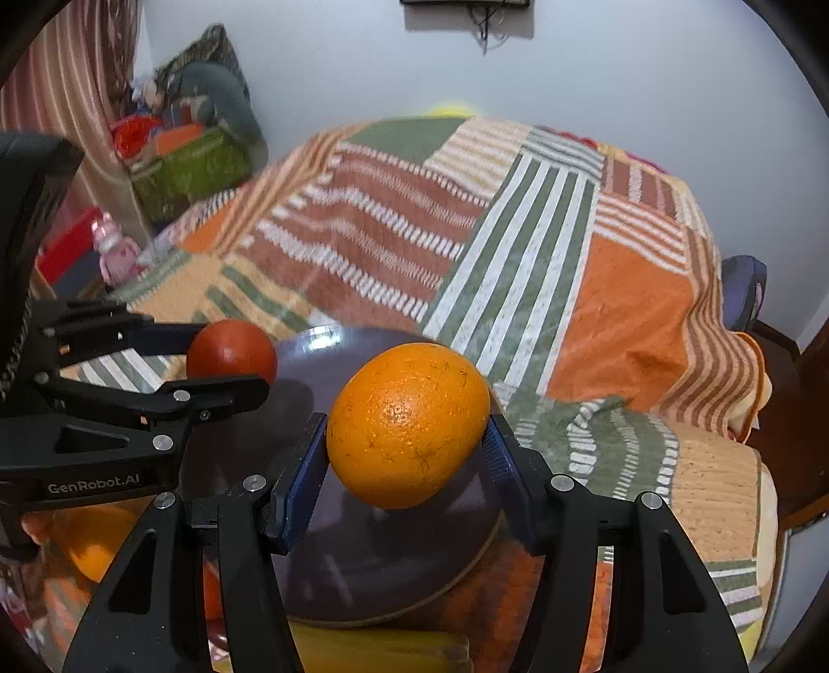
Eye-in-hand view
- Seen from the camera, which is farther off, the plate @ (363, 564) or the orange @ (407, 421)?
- The farther one is the plate.
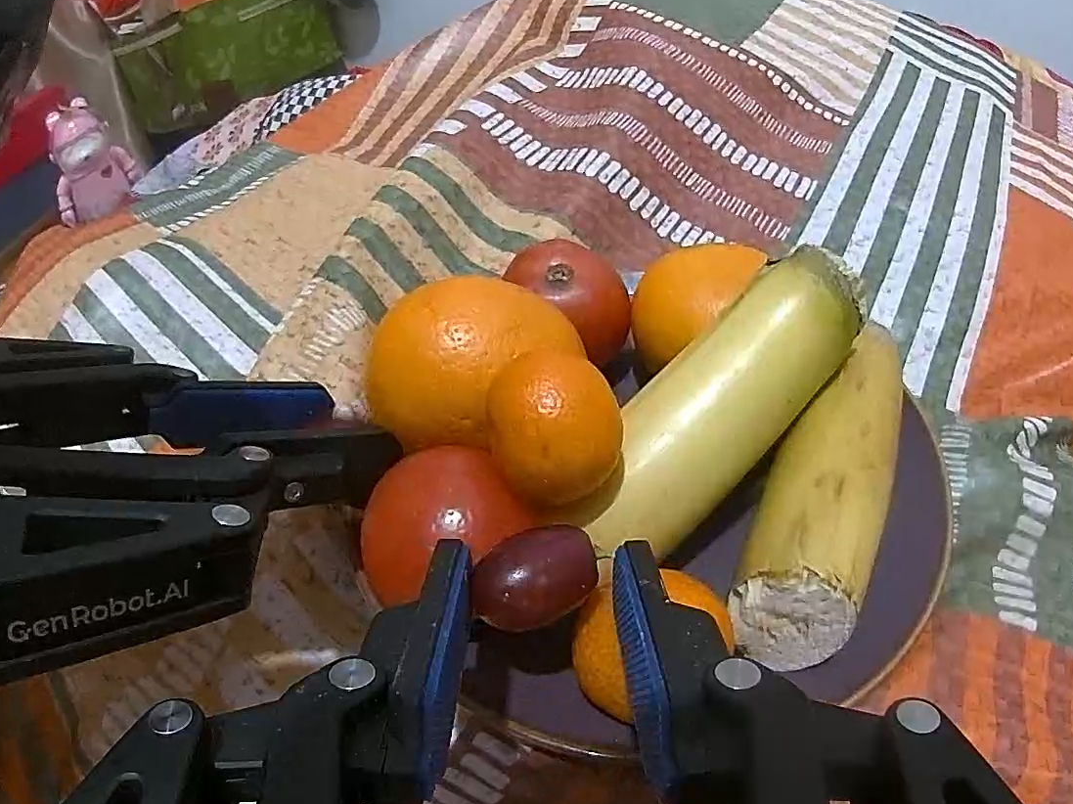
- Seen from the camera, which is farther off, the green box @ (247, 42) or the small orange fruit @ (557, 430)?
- The farther one is the green box.
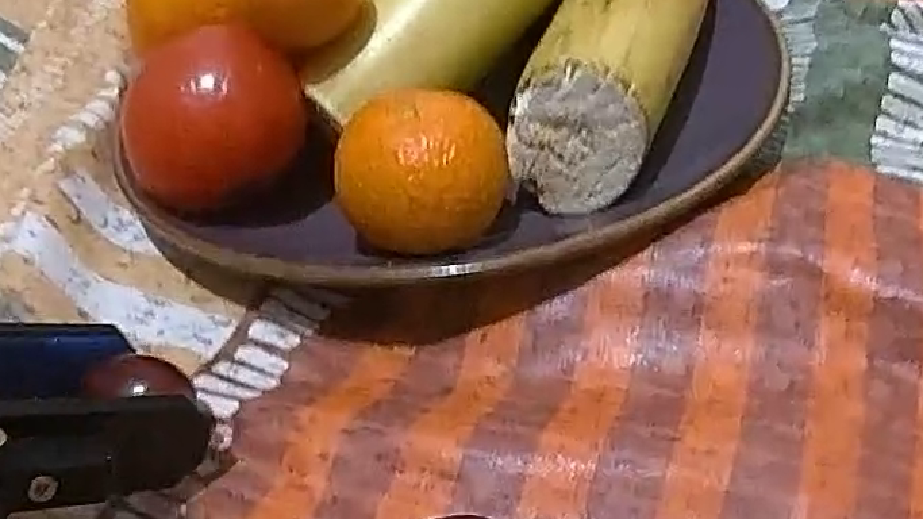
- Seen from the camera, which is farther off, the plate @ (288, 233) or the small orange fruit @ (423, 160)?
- The farther one is the plate.
